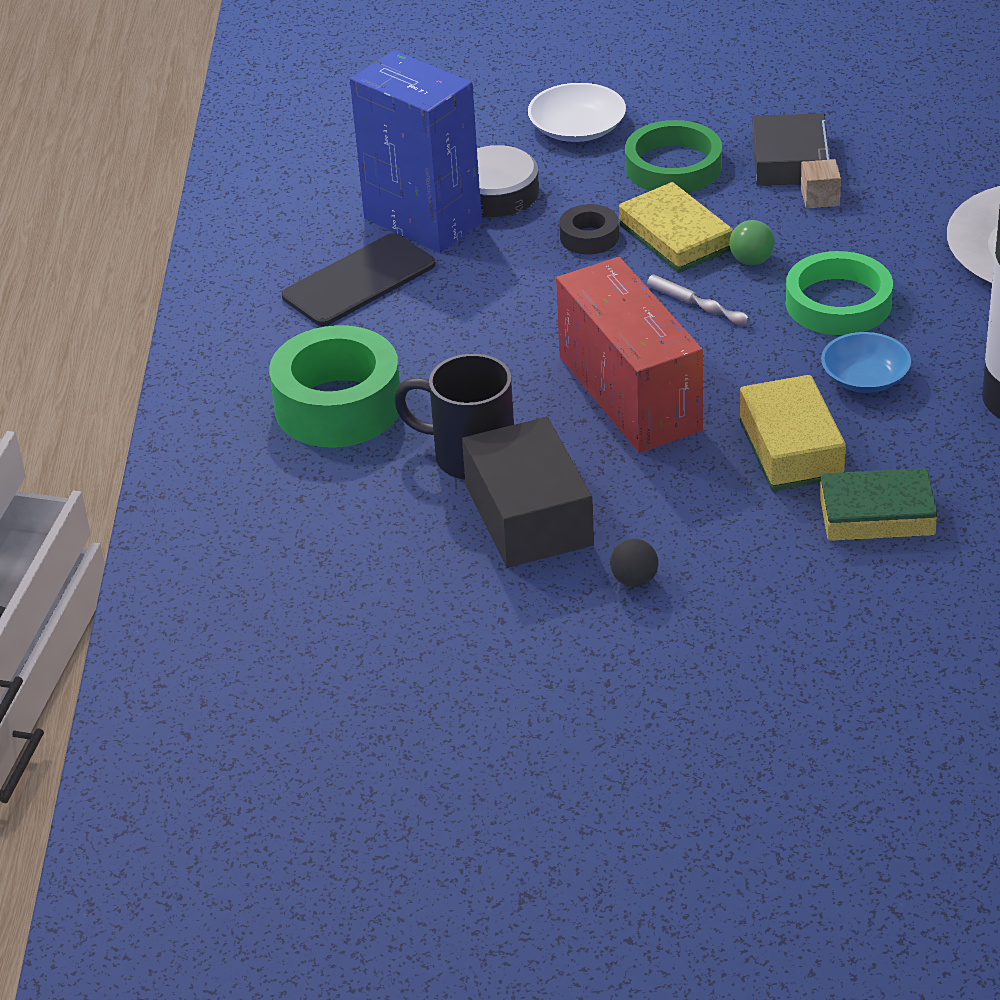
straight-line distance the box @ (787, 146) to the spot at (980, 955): 1.00 meters
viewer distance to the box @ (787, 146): 2.56 meters
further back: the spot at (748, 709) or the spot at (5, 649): the spot at (5, 649)
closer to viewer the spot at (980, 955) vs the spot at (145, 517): the spot at (980, 955)
